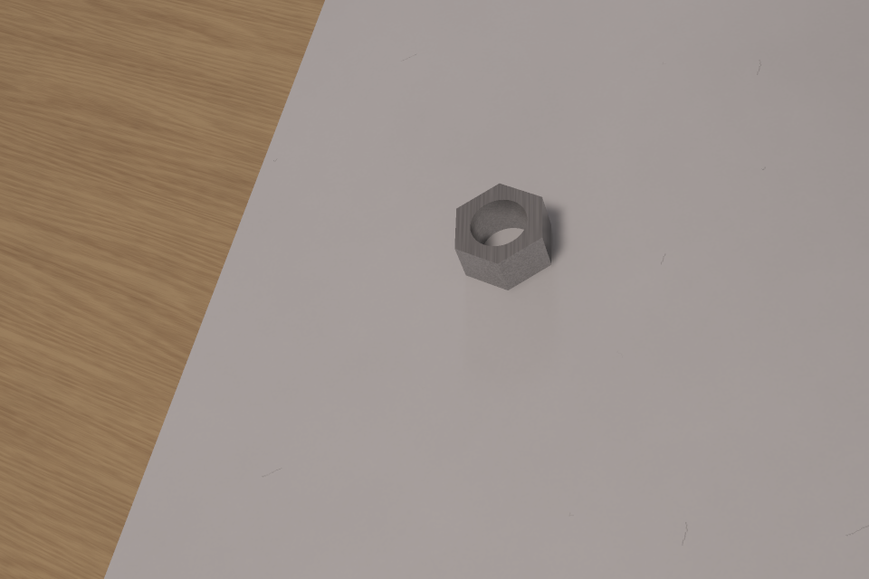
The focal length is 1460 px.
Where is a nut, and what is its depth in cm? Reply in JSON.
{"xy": [496, 218], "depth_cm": 32.5}
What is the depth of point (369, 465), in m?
0.301
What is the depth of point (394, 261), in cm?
33.1
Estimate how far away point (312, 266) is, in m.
0.337
